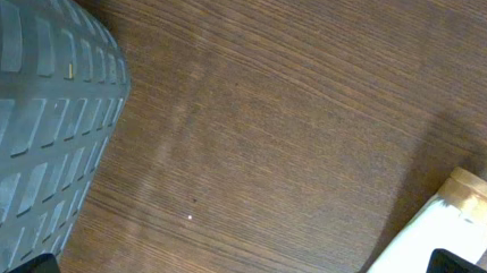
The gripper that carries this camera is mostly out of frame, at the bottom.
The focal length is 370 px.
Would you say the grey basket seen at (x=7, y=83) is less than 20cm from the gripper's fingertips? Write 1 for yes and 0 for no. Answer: 1
